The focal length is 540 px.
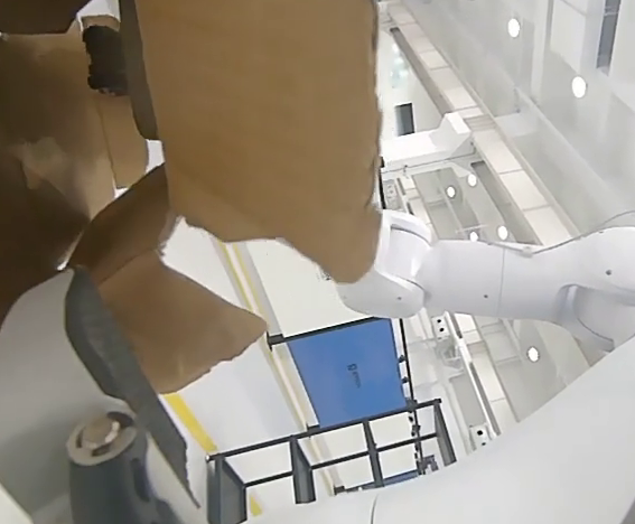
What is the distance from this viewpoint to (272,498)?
2.945 m

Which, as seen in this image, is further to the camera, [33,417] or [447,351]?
[447,351]

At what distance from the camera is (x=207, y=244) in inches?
135.27

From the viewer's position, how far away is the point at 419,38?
7226 millimetres

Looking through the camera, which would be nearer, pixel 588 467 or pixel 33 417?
pixel 33 417

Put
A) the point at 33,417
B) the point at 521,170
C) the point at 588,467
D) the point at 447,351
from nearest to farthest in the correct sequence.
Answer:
the point at 33,417 < the point at 588,467 < the point at 447,351 < the point at 521,170

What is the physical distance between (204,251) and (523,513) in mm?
3036

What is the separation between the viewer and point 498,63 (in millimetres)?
6642

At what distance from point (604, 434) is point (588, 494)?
50 millimetres

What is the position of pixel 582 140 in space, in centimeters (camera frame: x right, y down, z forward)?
(290.2, -135.7, 555.0)

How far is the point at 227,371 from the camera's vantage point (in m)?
3.206

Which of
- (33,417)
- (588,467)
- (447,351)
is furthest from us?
(447,351)

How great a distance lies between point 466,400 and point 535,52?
13.144 feet

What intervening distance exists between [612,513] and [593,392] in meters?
0.107

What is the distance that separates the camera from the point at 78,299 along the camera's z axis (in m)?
0.107

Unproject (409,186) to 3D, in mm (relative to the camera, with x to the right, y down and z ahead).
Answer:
(1176, -975, 6875)

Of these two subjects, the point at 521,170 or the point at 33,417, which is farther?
the point at 521,170

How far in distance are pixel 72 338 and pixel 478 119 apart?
7230 mm

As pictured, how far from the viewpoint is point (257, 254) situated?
172.35 inches

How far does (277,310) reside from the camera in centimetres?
457.9

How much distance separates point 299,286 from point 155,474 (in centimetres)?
436.4

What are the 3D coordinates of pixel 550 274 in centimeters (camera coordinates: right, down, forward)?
(26.1, 1.4, 57.3)

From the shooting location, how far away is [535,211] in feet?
19.302
